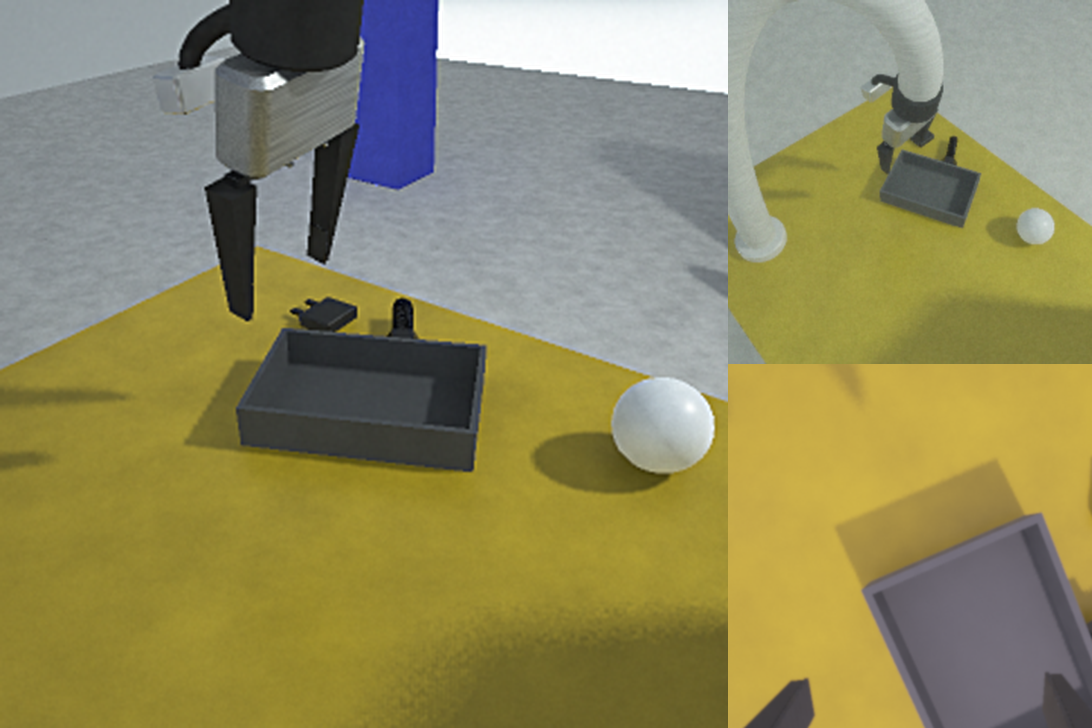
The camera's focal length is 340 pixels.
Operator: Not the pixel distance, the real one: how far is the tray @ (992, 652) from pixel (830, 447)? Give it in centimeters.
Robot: 18.1 cm
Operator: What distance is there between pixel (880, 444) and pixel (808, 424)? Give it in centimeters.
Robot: 4.8 cm
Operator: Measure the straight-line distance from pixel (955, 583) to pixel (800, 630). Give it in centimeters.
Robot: 11.2 cm
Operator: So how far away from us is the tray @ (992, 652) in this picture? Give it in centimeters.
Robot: 23.6 cm
